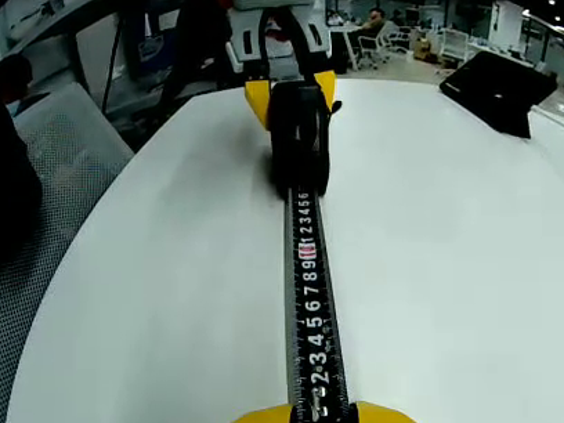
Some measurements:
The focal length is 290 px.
* **farther from camera (the spot at (192, 404) vs the spot at (444, 39)):** spot at (444, 39)
* **the spot at (192, 404) to the spot at (239, 180) dist (cm):** 20.3
* **the spot at (239, 180) range from camera (cm):** 28.1
* **range to the spot at (165, 60) (cm):** 203.2
* **front-most of the spot at (527, 238), the spot at (430, 50):** spot at (527, 238)
